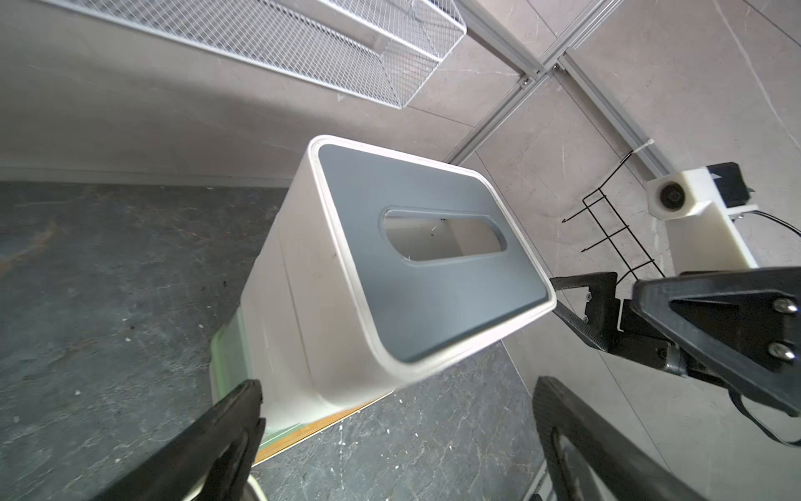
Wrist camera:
Q1. how far is the grey-lidded box at pixel (412, 304) off the gripper centerline, left or right, in meters? Use a full sentence.
A1. With respect to the gripper tips, the lateral displacement of the grey-lidded box at pixel (412, 304) is 0.006 m to the right.

Q2. How far is it, along the gripper's heading, from the fingertips to the grey-lidded box at pixel (412, 304), in meters? Use a full sentence.
A2. Ignoring sideways offset, the grey-lidded box at pixel (412, 304) is ahead of the fingertips along the tool axis by 0.037 m.

